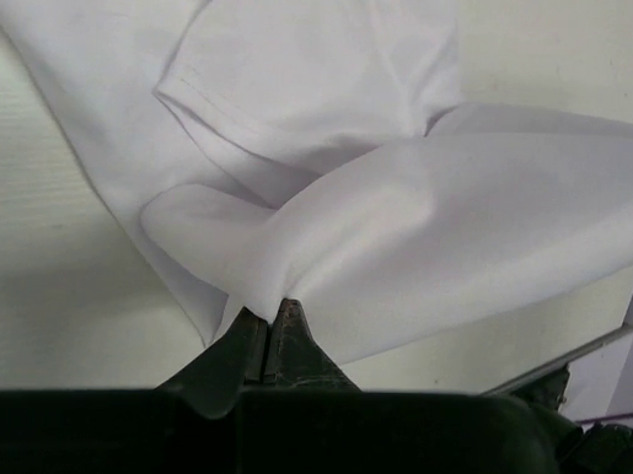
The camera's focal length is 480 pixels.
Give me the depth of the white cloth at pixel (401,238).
About 167 mm.
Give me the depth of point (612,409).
About 753 mm.
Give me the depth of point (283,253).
About 141 mm.
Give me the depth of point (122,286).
About 234 mm.
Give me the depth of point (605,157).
About 196 mm.
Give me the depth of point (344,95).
About 271 mm.
